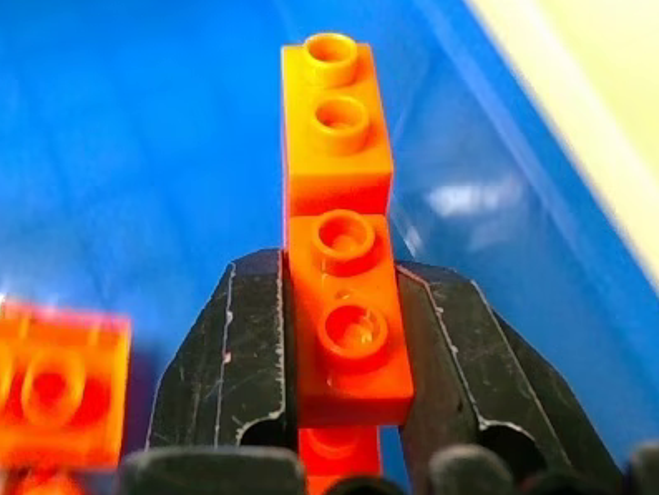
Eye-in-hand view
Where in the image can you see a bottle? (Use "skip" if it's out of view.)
skip
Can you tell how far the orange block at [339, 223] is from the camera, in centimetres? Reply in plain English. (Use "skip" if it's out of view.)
I'd say 10.3 cm.
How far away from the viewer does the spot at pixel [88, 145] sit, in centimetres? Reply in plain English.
18.4 cm from the camera.
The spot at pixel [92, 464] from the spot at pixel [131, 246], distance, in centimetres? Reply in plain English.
Around 6.3 cm, point to point.
